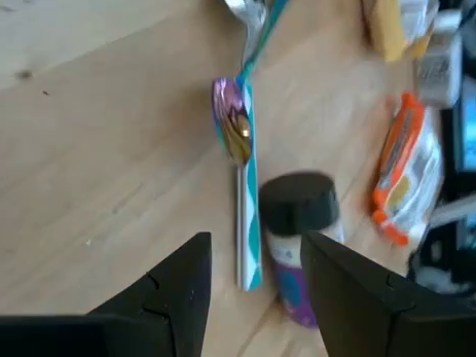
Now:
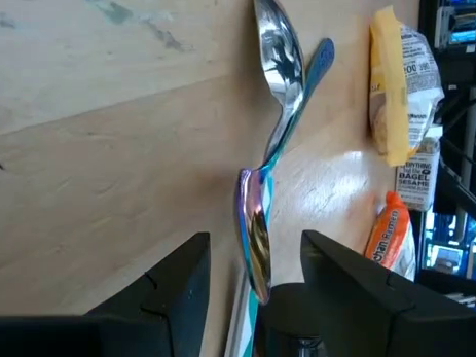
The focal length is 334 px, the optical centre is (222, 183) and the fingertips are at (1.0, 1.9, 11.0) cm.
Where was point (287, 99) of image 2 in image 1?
[250, 17]
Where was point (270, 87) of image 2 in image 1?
[232, 9]
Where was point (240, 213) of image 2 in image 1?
[218, 111]
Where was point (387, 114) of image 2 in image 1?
[379, 12]
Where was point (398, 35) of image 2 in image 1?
out of view
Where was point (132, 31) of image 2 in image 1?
out of view
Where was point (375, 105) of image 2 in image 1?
[369, 5]
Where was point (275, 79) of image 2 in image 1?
[235, 0]
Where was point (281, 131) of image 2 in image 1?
[251, 44]
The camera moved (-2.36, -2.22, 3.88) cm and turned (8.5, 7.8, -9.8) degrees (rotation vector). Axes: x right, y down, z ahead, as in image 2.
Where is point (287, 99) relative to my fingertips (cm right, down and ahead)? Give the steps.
In image 1: (250, 17)
Lens distortion: small
Without the rotation = (250, 17) rotated by (-8.5, -7.8, 9.8) degrees = (226, 79)
Disparity in x = 226 - 287 = -61 px
Pixels from centre = 226 - 222 = 4 px
Depth = (focal length * move right - pixels from centre * move ahead) / disparity = (334 * (-2.36) - 4 * 3.88) / (-61) = (-788.24 - 15.52) / (-61) = -803.76 / (-61) = 13.2 cm
Right of the camera = (x - centre x) * depth / focal length = (287 - 222) * 13.2 / 334 = 2.6 cm
Down from the camera = (y - centre y) * depth / focal length = (99 - 183) * 13.2 / 334 = -3.3 cm
From the fingertips = (right, down, depth) - fingertips = (2.6, -3.3, 13.2) - (1.0, 1.9, 11.0) = (1.6, -5.2, 2.2) cm
Would closing now pinch that exact spot? no
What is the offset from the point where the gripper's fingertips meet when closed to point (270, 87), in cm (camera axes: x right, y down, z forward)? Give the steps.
In image 1: (232, 9)
Lens distortion: small
Without the rotation = (232, 9) rotated by (-8.5, -7.8, 9.8) degrees = (211, 68)
Disparity in x = 211 - 270 = -59 px
Pixels from centre = 211 - 222 = -11 px
Depth = (focal length * move right - pixels from centre * move ahead) / disparity = (334 * (-2.36) - (-11) * 3.88) / (-59) = (-788.24 - (-42.68)) / (-59) = -745.56 / (-59) = 12.6 cm
Right of the camera = (x - centre x) * depth / focal length = (270 - 222) * 12.6 / 334 = 1.8 cm
Down from the camera = (y - centre y) * depth / focal length = (87 - 183) * 12.6 / 334 = -3.6 cm
From the fingertips = (right, down, depth) - fingertips = (1.8, -3.6, 12.6) - (1.0, 1.9, 11.0) = (0.8, -5.5, 1.6) cm
Would closing now pinch that exact spot? no
